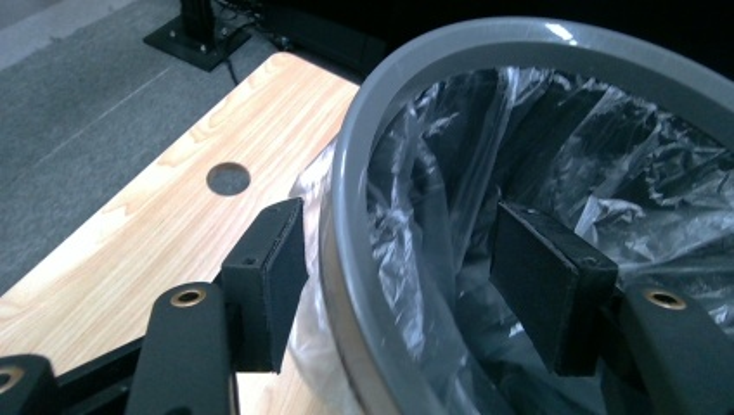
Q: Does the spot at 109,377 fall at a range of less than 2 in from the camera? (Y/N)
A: N.
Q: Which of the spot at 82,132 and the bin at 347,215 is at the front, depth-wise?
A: The bin at 347,215.
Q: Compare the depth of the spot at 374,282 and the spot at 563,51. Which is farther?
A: The spot at 563,51.
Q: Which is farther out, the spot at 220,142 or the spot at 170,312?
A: The spot at 220,142.
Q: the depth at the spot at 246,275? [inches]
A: 2.8 in.
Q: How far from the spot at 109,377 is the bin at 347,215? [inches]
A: 3.1 in.
